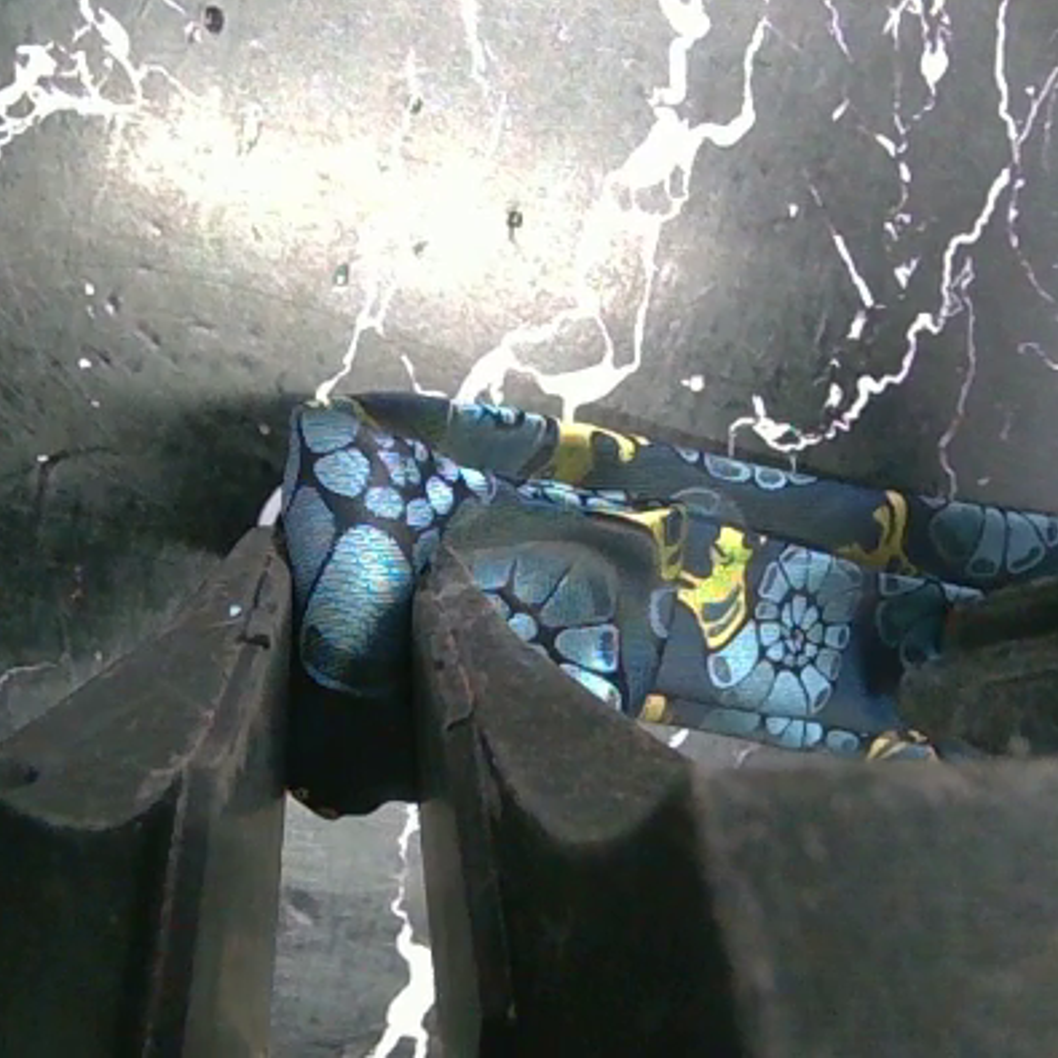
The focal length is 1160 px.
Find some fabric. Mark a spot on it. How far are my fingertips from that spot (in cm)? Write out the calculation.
Where the fingertips would meet: pixel (348, 564), depth: about 14.9 cm
Fabric: pixel (732, 590), depth: about 19.4 cm
Forward = object depth - fingertip depth = 19.4 - 14.9 = 4.5 cm
Right of the fingertips: about 6.4 cm
Down from the fingertips: about 1.0 cm
Total distance = sqrt(forward^2 + right^2 + down^2) = sqrt(4.5^2 + 6.4^2 + 1.0^2) = 7.9 cm
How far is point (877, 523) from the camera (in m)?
0.212
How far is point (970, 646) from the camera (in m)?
0.207
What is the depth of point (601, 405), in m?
0.221
